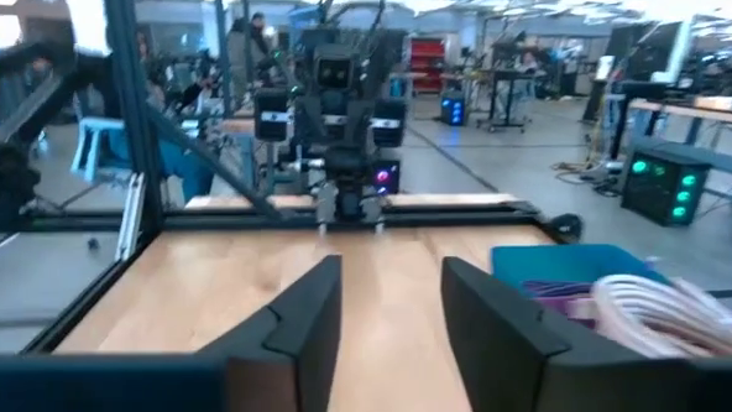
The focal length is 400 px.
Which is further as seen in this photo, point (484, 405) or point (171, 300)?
point (171, 300)

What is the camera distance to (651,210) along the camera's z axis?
315.6 cm

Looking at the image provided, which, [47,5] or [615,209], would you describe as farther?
[47,5]

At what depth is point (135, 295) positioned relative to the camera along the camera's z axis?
53.9cm

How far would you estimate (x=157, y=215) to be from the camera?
71.7 centimetres

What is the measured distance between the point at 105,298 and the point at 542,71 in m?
5.570

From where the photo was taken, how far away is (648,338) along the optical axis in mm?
327

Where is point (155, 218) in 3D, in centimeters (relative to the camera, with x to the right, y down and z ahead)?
(-38.2, 2.2, 71.6)

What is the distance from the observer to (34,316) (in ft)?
6.091

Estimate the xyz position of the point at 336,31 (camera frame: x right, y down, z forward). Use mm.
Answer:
(-40, -237, 541)

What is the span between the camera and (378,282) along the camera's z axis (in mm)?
584

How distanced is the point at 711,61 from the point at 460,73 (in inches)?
97.90

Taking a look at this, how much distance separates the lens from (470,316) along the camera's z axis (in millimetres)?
87

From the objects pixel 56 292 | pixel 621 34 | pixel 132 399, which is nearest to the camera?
pixel 132 399

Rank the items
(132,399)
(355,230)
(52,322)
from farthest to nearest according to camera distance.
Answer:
(355,230) > (52,322) > (132,399)

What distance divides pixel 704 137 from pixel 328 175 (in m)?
4.240

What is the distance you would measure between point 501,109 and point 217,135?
445.6cm

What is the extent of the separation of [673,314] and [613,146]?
432.2 centimetres

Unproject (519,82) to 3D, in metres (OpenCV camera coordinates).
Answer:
(2.037, -1.640, 5.313)

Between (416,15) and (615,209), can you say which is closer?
(615,209)

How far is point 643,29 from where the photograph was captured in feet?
12.241

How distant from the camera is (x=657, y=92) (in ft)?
11.763

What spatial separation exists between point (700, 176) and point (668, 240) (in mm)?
588
